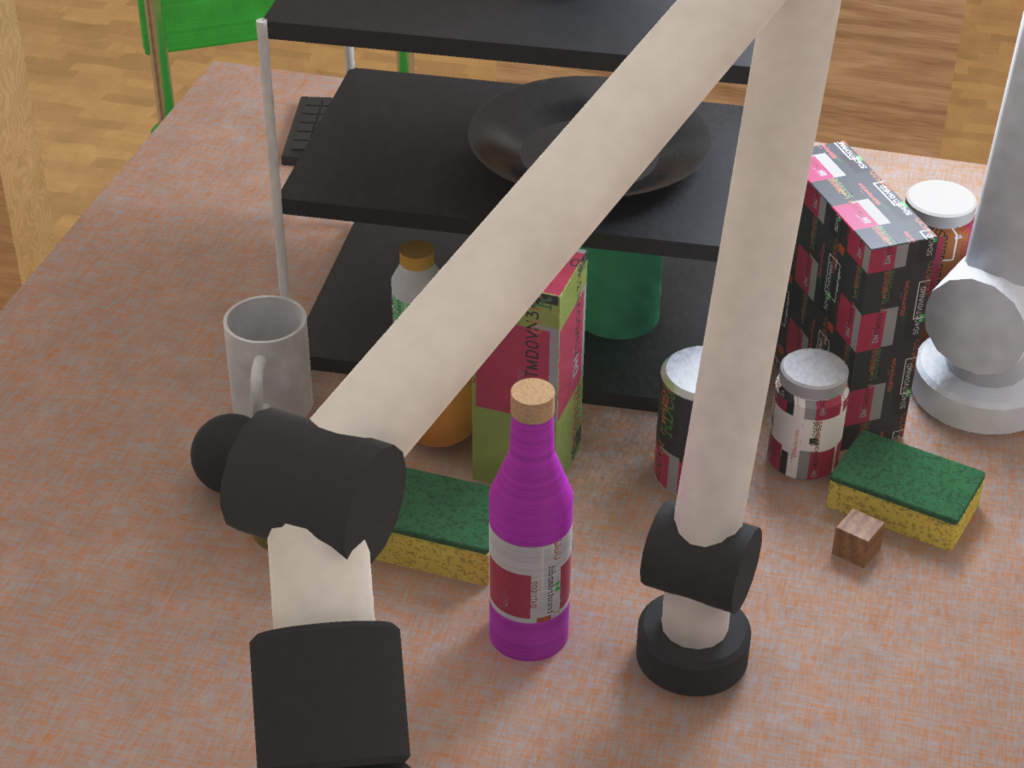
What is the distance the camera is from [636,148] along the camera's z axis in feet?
3.23

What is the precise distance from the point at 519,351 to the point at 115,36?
284.3 cm

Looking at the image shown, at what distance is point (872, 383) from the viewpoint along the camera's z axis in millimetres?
1510

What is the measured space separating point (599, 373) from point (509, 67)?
2011 mm

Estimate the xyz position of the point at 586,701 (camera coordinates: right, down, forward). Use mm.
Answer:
(54, 231, 1317)

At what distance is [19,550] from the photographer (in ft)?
4.73

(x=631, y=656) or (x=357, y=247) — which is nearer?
(x=631, y=656)

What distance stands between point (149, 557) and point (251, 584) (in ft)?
0.29

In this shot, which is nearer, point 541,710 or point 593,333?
point 541,710

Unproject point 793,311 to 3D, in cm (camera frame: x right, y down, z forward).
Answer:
(24.5, -6.4, 158.2)

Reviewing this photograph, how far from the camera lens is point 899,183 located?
189.5cm

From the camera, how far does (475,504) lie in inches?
56.18

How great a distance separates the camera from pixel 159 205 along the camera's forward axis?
1.85 metres

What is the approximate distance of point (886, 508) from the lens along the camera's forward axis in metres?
1.45

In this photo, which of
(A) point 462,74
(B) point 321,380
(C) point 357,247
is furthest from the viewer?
(A) point 462,74

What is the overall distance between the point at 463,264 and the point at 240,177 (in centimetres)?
101.0

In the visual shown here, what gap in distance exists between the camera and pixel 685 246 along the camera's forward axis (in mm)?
1478
